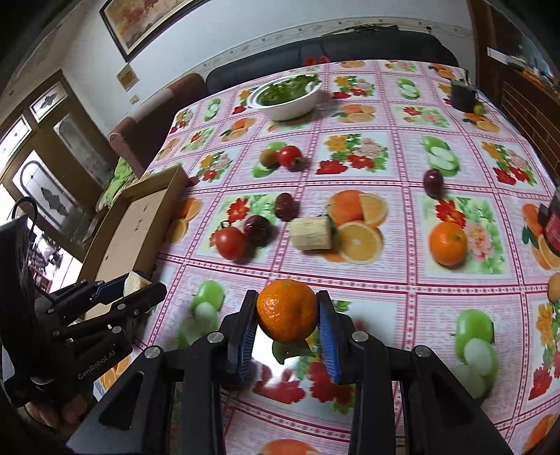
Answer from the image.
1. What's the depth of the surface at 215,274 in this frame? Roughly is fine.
219 mm
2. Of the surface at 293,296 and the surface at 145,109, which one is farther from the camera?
The surface at 145,109
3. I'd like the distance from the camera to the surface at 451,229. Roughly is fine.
133 mm
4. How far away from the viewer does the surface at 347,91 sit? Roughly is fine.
362 mm
